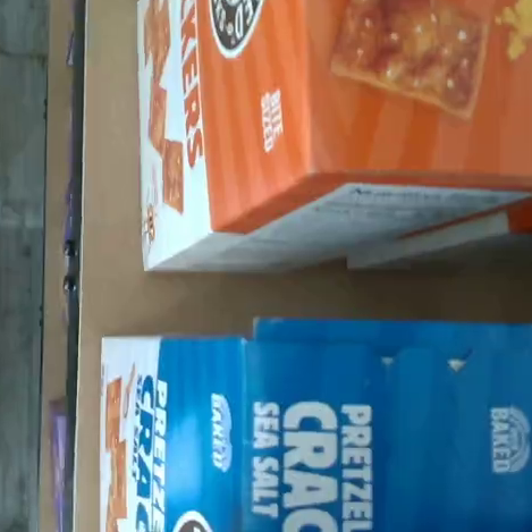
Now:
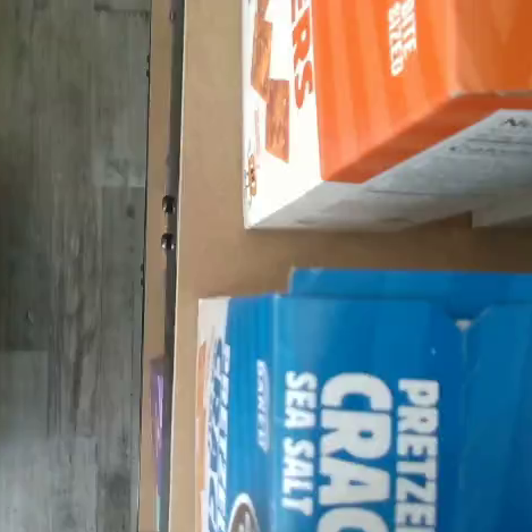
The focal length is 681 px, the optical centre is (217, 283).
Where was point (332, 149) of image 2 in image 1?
[220, 205]
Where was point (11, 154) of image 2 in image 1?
out of view
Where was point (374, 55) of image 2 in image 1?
[252, 132]
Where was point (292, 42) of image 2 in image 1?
[184, 110]
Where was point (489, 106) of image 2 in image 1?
[339, 180]
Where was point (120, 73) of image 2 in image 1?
[17, 113]
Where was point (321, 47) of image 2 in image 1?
[209, 119]
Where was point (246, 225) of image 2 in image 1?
[146, 267]
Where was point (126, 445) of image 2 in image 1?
[23, 489]
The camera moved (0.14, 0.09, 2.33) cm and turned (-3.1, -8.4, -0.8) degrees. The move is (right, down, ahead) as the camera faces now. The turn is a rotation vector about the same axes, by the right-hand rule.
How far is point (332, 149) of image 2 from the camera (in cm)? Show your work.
In image 1: (220, 205)
Lens distortion: small
Corrected for the turn = (220, 205) rotated by (3.1, 8.4, 0.8) degrees = (322, 167)
Parallax in y = 167 - 149 = 18 px
Pixels from centre = 167 - 283 = -116 px
Depth = (focal length * move down - pixels from centre * move ahead) / parallax = (681 * 0.09 - (-116) * 2.33) / 18 = (61.29 - (-270.28)) / 18 = 331.57 / 18 = 18.4 cm
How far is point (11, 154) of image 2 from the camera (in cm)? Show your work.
In image 1: out of view, so can't triangulate
Estimated depth ≈ 101.5 cm
